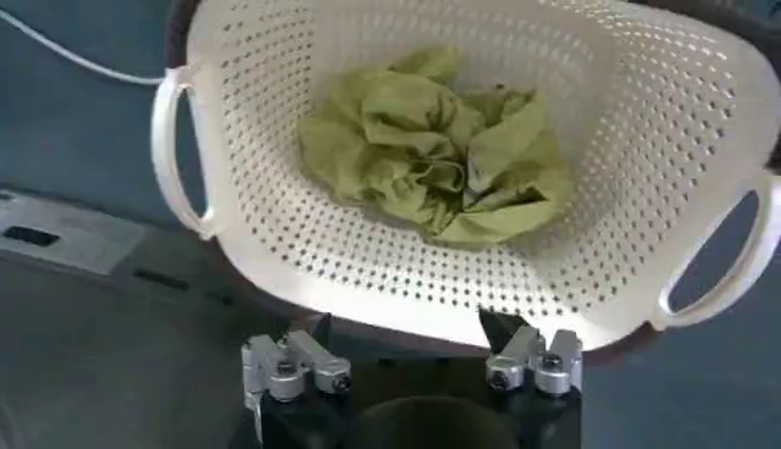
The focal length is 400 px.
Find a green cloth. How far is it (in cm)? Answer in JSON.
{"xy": [448, 158], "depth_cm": 44.3}
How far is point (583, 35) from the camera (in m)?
0.431
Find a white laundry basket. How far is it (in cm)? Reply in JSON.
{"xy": [660, 90], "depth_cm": 37.2}
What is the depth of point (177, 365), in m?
0.570
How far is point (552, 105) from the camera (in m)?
0.477
